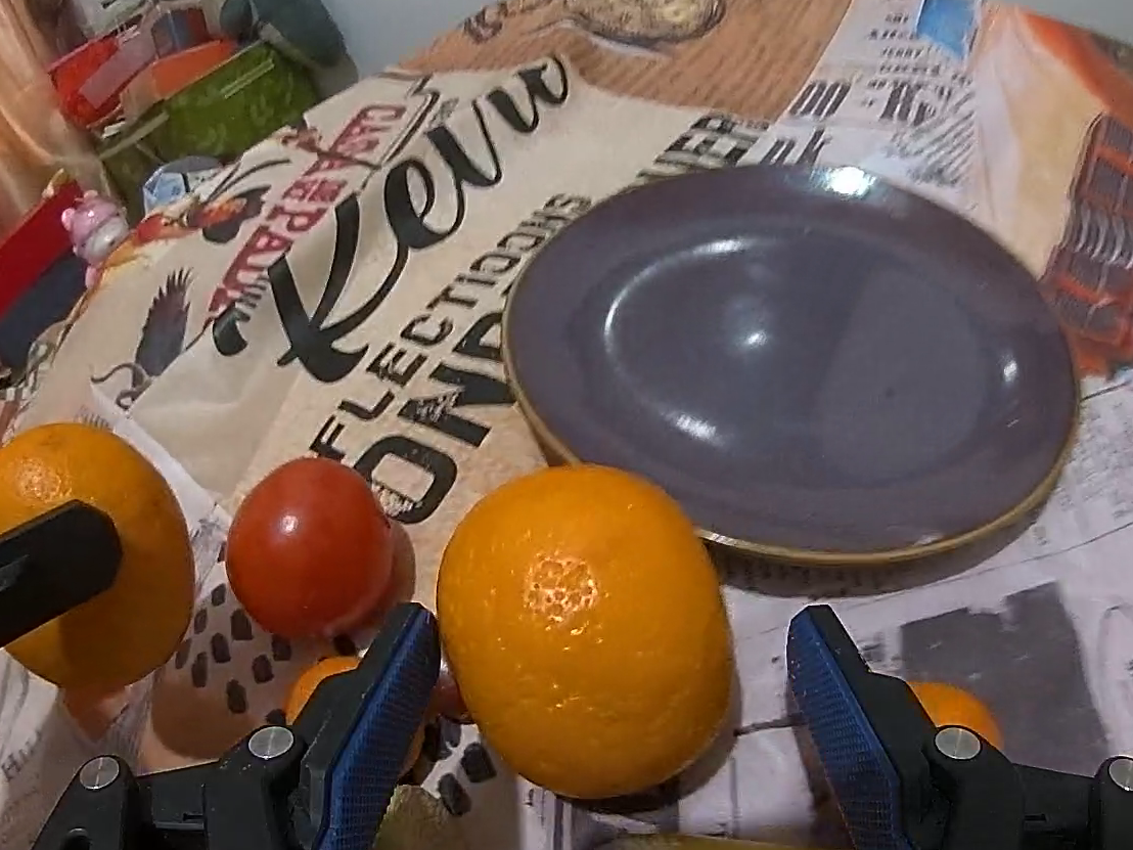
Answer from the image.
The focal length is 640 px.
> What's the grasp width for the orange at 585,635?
1.9 in
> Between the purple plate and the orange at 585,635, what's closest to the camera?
The orange
